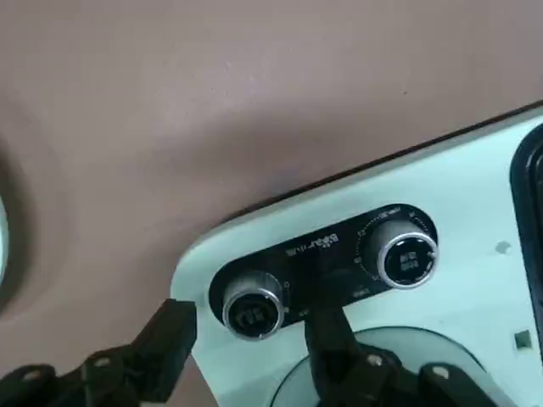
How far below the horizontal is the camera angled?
77 deg.
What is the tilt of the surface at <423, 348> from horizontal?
76 deg.
